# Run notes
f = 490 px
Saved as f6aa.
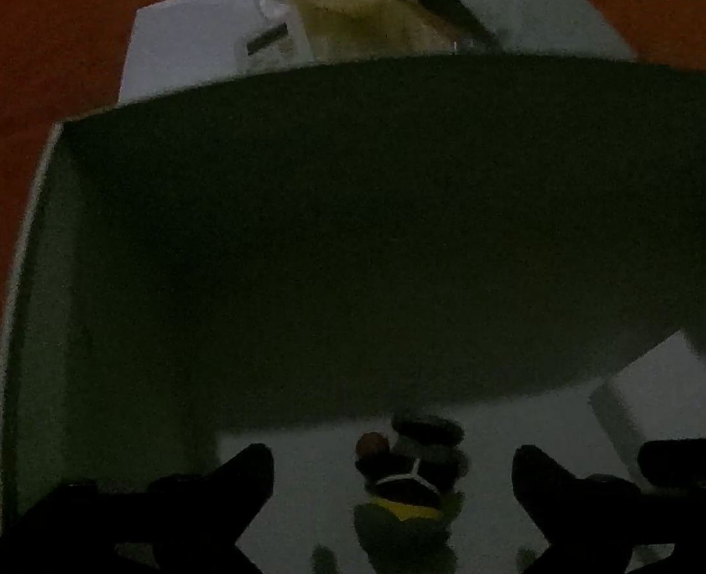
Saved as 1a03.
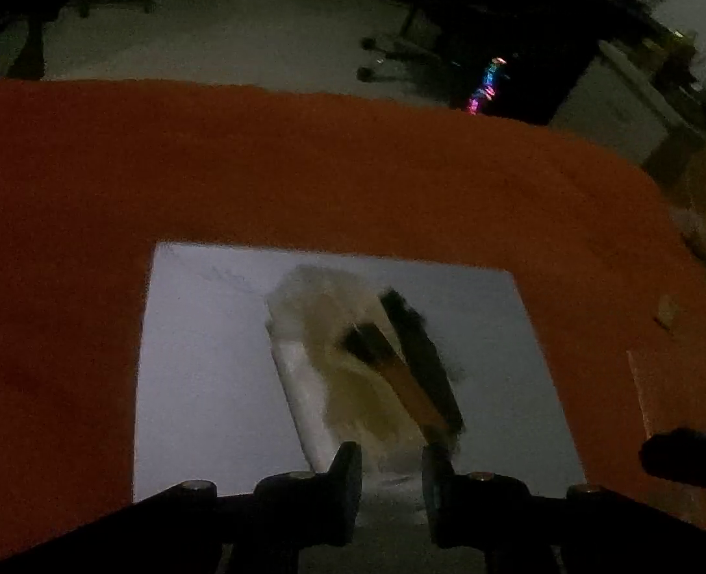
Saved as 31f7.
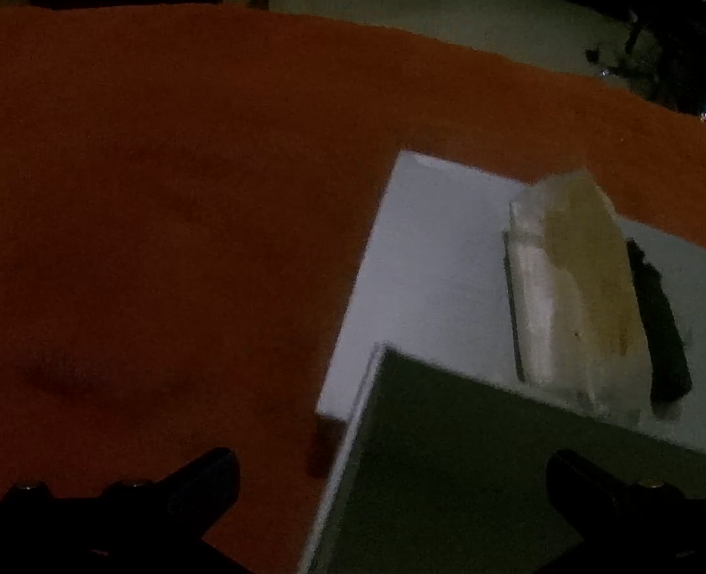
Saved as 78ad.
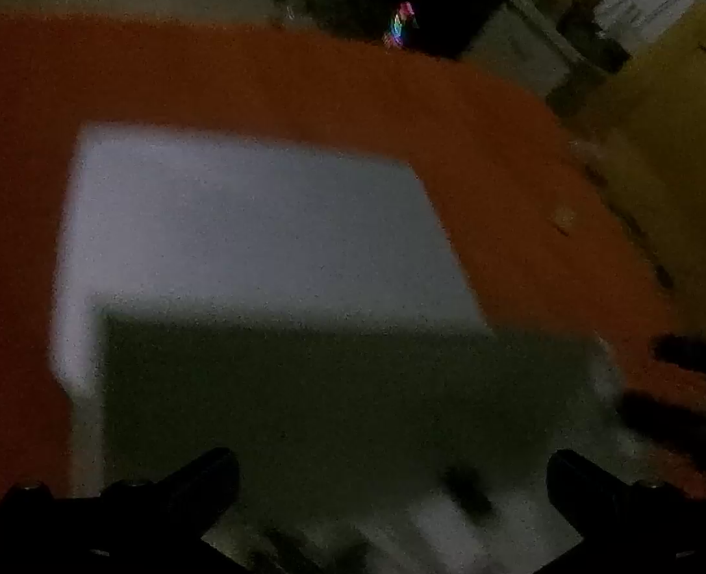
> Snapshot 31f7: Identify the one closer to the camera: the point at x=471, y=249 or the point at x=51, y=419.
the point at x=51, y=419
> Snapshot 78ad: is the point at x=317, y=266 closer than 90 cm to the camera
yes
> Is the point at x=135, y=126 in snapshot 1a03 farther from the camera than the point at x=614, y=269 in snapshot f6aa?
yes
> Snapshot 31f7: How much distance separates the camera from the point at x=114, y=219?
approximately 36.1 cm
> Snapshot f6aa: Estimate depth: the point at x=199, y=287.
approximately 24.2 cm
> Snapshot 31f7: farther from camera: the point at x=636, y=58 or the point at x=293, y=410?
the point at x=636, y=58
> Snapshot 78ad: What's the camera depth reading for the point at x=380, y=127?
approximately 57.4 cm
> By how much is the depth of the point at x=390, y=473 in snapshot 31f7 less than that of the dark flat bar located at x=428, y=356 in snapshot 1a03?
10.5 cm
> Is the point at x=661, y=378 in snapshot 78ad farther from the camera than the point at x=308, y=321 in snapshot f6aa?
yes
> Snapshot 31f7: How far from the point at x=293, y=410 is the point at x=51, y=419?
approximately 16.3 cm
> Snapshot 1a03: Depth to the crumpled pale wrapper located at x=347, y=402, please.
approximately 31.2 cm
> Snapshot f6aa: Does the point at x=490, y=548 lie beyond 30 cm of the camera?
no
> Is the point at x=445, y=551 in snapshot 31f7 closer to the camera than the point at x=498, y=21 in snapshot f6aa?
yes
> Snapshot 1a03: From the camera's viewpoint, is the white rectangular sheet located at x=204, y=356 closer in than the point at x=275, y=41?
yes
